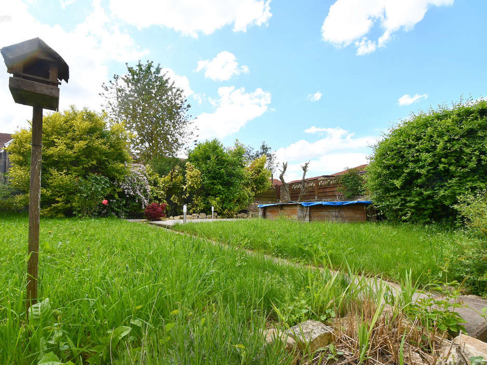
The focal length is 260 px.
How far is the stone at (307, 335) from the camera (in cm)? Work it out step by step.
Endpoints: (286, 332), (333, 332)
Physical size ≈ 23.2 cm
Apparent size = 333 − 286 = 47 px
Depth = focal length × physical size ÷ apparent size = 260 × 23.2 ÷ 47 = 128.3 cm
